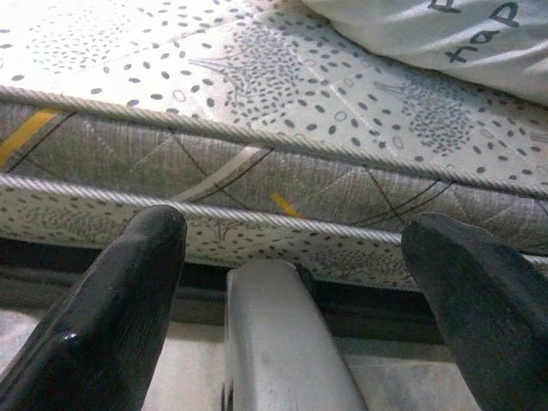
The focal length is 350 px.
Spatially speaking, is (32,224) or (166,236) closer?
(166,236)

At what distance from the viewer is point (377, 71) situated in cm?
31.4

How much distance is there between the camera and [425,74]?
32.7 cm

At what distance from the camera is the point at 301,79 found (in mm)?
289

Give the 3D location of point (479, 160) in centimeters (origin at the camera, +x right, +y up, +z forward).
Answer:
(16.5, 3.8, 28.6)

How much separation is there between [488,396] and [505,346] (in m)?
0.01

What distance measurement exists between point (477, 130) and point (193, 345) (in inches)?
19.34

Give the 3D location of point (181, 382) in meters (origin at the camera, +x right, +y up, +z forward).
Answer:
(-0.149, -0.267, 0.524)

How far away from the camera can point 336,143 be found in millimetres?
265

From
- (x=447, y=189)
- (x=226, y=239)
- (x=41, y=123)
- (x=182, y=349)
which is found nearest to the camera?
(x=41, y=123)

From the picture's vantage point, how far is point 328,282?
425 millimetres

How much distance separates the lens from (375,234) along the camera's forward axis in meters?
0.29

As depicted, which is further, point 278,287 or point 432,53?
point 432,53

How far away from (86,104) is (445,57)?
0.923 feet

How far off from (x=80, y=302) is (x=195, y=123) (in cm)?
20.8

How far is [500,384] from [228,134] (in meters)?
0.22

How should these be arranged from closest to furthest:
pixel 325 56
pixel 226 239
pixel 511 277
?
pixel 511 277
pixel 325 56
pixel 226 239

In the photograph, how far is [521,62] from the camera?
0.890 ft

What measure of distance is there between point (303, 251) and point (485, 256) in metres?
0.28

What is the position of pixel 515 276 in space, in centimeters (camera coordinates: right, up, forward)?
(4.4, -1.3, 6.4)

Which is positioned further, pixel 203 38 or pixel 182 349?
pixel 182 349

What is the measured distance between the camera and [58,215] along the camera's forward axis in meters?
0.32

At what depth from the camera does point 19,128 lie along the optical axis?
0.24 m
